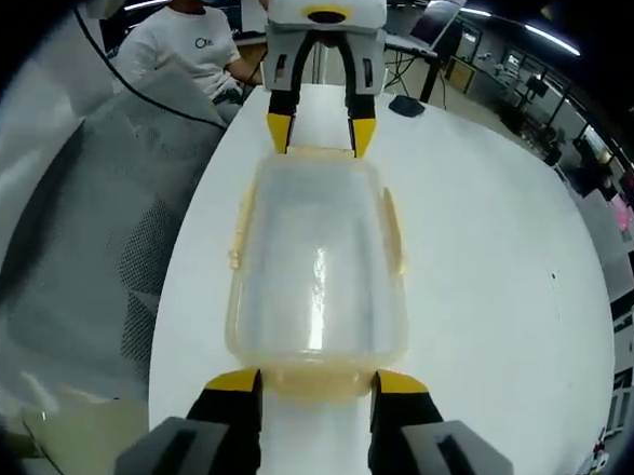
Q: What's the depth of point (186,276) in this frame? Answer in millimetres. Roughly is fine. Leave out the unit.
A: 201
Q: What's the depth of point (362,134) in this frame? Answer in millimetres. Roughly is fine. Leave out the unit.
A: 187
Q: What's the depth of the white table at pixel (507,255) in this frame? Answer in millimetres. Roughly is fine. Leave out the unit.
A: 249
Q: What's the depth of point (306,143) in this frame? Answer in millimetres. Roughly is fine. Leave out the unit.
A: 322
